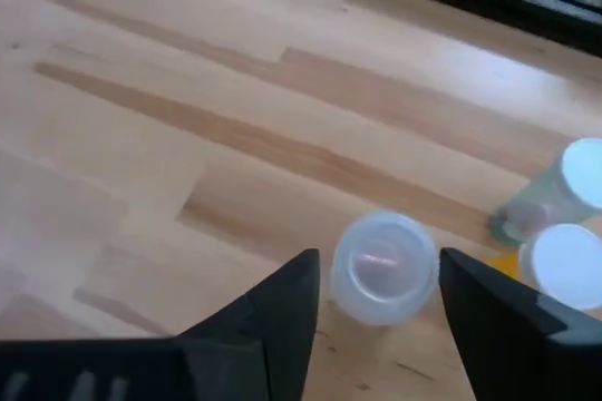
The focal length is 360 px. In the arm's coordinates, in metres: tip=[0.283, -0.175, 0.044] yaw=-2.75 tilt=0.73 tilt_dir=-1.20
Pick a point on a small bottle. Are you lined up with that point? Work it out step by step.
Small bottle: pixel (586, 187)
Spot straight below the gripper: (372, 286)
Gap right in the image ≈ 0.065 m
Gap up in the image ≈ 0.024 m
Image right, in the arm's axes = (cos(yaw), sin(yaw)) = (cos(-2.75), sin(-2.75)) = (-0.924, -0.382)
Image up, in the arm's axes = (-sin(yaw), cos(yaw)) = (0.382, -0.924)
Move = gap right * image right + gap up * image up = 0.065 * (-0.924, -0.382) + 0.024 * (0.382, -0.924) = (-0.051, -0.047) m
Target = tip + move = (0.283, -0.175) + (-0.051, -0.047) = (0.232, -0.222) m
Distance to move = sqrt((-0.051)^2 + (-0.047)^2) = 0.069 m
Lined up (within 0.02 m)? 0.069 >= 0.02, so no
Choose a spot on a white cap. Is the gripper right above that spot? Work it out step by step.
White cap: pixel (567, 263)
Spot straight below the gripper: (372, 286)
Gap right in the image ≈ 0.054 m
Gap up in the image ≈ -0.001 m
Image right, in the arm's axes = (cos(yaw), sin(yaw)) = (cos(-2.75), sin(-2.75)) = (-0.924, -0.382)
Image up, in the arm's axes = (-sin(yaw), cos(yaw)) = (0.382, -0.924)
Move = gap right * image right + gap up * image up = 0.054 * (-0.924, -0.382) + (-0.001) * (0.382, -0.924) = (-0.050, -0.020) m
Target = tip + move = (0.283, -0.175) + (-0.050, -0.020) = (0.233, -0.195) m
Distance to move = sqrt((-0.050)^2 + (-0.020)^2) = 0.054 m
Lined up (within 0.02 m)? 0.054 >= 0.02, so no
